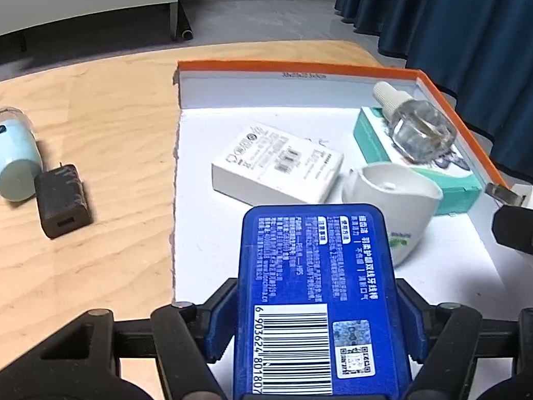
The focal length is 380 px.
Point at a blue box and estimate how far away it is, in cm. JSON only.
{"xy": [320, 325], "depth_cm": 10.8}
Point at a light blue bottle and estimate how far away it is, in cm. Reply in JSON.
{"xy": [12, 160], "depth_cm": 19.7}
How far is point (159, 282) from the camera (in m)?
0.205
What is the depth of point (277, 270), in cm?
12.1
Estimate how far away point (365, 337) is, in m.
0.106
